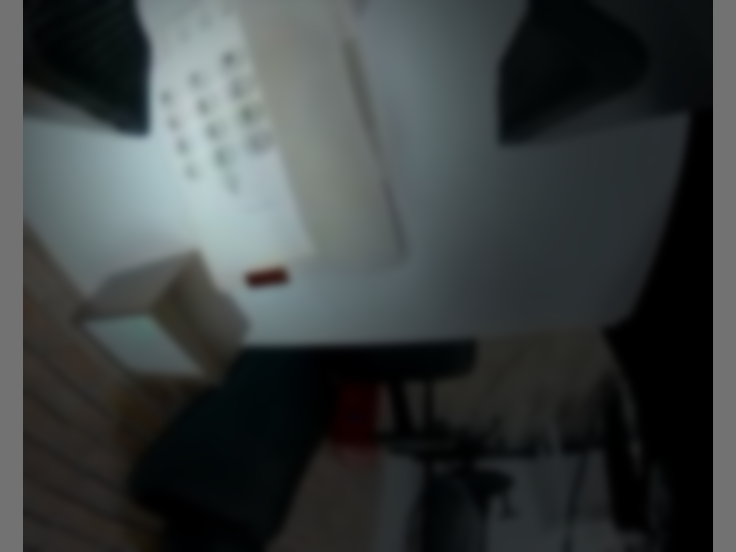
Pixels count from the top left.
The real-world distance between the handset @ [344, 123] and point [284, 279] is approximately 124 mm.
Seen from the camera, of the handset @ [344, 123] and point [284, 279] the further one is point [284, 279].
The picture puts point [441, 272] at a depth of 294 mm.
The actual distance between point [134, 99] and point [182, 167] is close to 155 mm.
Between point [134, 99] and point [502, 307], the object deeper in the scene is point [502, 307].
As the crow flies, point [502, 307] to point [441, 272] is 85 mm.
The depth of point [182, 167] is 192 mm.
